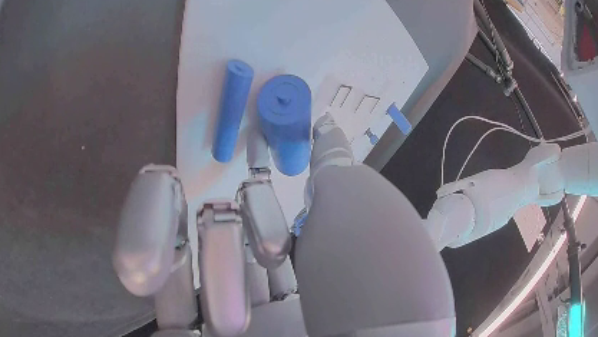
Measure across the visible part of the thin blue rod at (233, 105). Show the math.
True size ≈ 5.0 cm
Edge pixels: (224, 163), (240, 62)
Apparent size = √((240 − 224)² + (163 − 62)²) = 102 px
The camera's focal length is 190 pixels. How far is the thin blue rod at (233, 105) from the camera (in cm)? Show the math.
Distance = focal length × true size / apparent size = 190 × 5.0 / 102 = 9.3 cm
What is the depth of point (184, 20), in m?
0.060
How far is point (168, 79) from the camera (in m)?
0.075
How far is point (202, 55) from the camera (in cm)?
7.5
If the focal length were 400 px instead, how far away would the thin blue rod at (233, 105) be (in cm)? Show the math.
Distance = focal length × true size / apparent size = 400 × 5.0 / 102 = 19.6 cm
